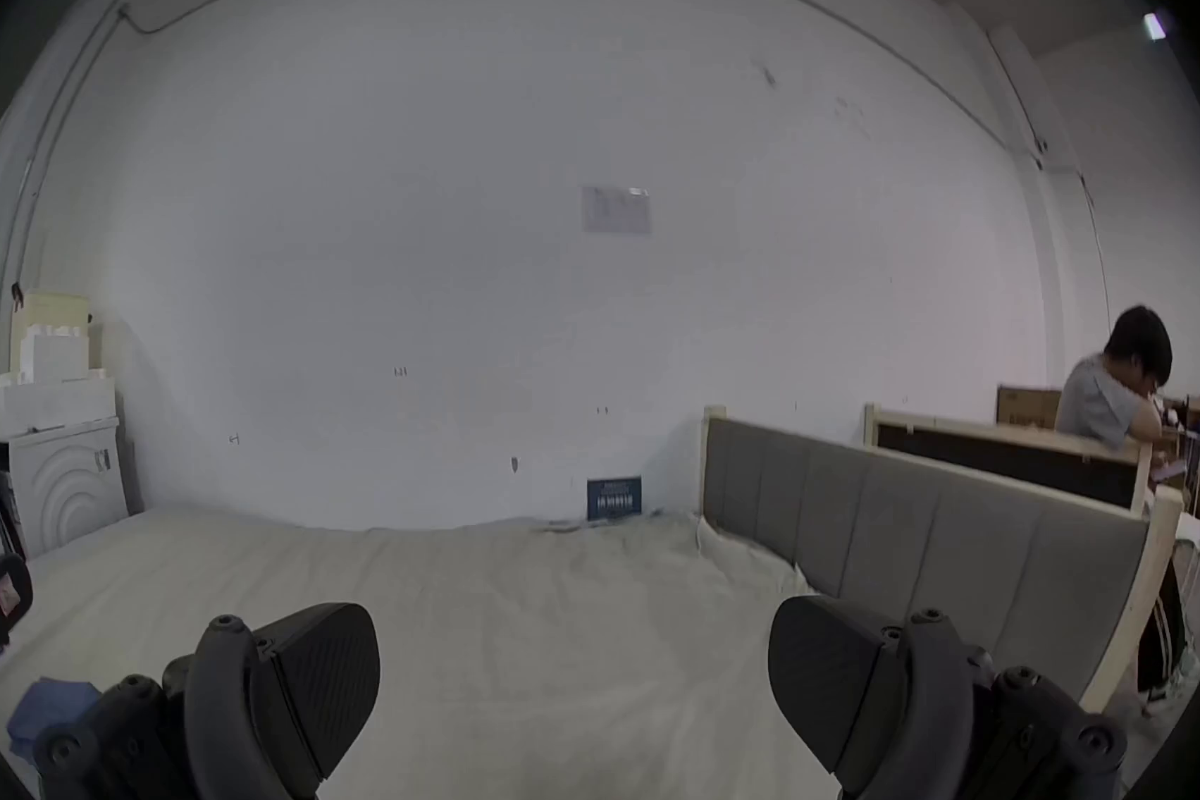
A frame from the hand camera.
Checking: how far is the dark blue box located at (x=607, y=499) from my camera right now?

~1260 mm

